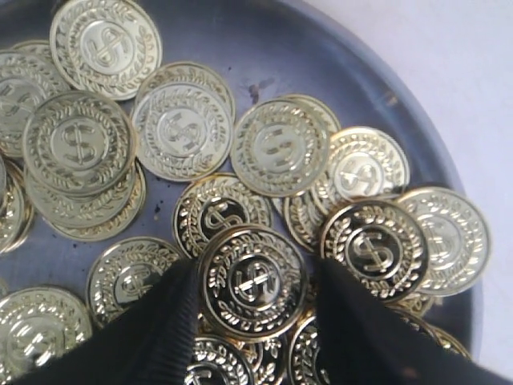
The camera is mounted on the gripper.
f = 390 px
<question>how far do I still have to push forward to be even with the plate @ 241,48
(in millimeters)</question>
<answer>45 mm</answer>
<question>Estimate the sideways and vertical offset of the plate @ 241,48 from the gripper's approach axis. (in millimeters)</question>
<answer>6 mm to the left, then 67 mm up</answer>
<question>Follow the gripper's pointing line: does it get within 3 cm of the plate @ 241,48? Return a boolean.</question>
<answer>false</answer>
